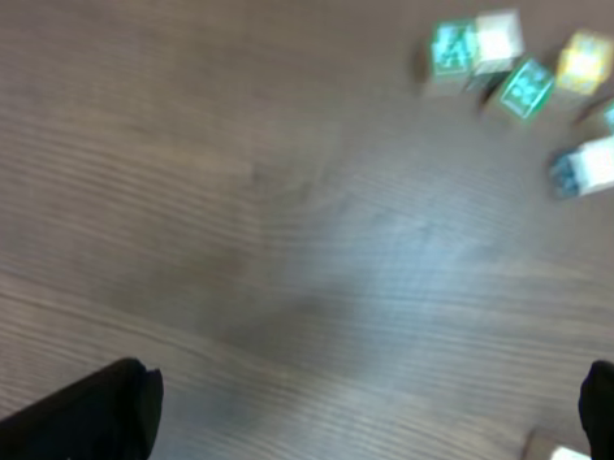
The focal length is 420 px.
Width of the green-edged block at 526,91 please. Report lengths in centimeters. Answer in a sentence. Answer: I'd say 3.2 centimeters.
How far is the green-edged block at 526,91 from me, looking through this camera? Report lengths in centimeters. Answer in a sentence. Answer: It's 29.3 centimeters away.
